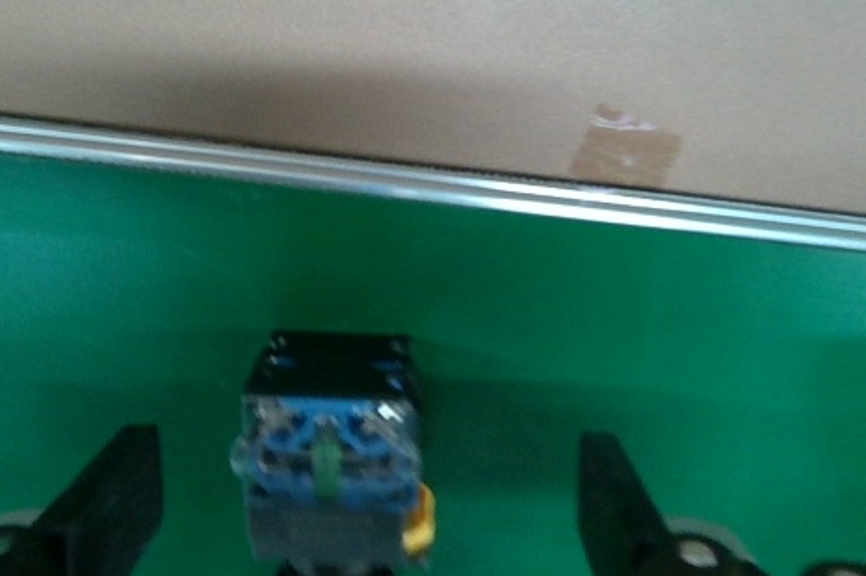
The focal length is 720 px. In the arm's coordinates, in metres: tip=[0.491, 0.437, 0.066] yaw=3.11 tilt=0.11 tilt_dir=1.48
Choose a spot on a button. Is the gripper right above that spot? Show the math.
Button: pixel (331, 456)
Going straight down, the gripper lands at: (376, 440)
Error right in the image ~ -0.011 m
Error up in the image ~ -0.004 m
Image right, in the arm's axes = (cos(yaw), sin(yaw)) = (cos(3.11), sin(3.11)) = (-1.000, 0.032)
Image up, in the arm's axes = (-sin(yaw), cos(yaw)) = (-0.032, -1.000)
Move = error right * image right + error up * image up = -0.011 * (-1.000, 0.032) + (-0.004) * (-0.032, -1.000) = (0.011, 0.004) m
Goal = tip + move = (0.491, 0.437) + (0.011, 0.004) = (0.502, 0.441) m
Length of the move = sqrt(0.011**2 + 0.004**2) = 0.012 m
Lined up (within 0.02 m)? 0.012 < 0.02, so yes
